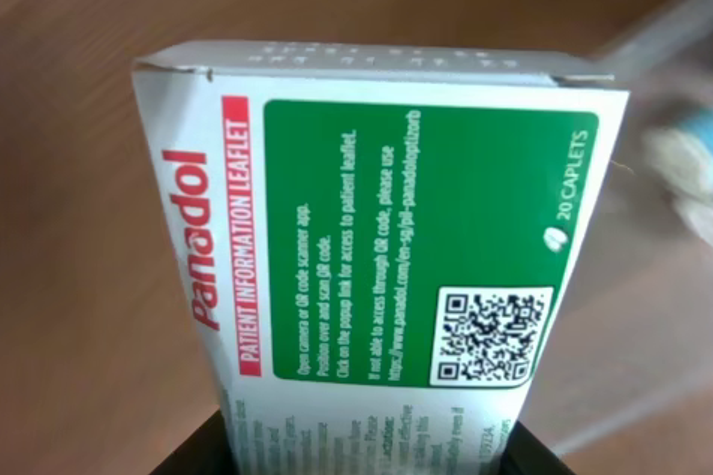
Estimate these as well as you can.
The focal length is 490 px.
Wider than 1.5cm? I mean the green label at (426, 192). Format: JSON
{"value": true}

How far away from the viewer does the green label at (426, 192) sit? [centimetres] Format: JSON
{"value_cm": 5}

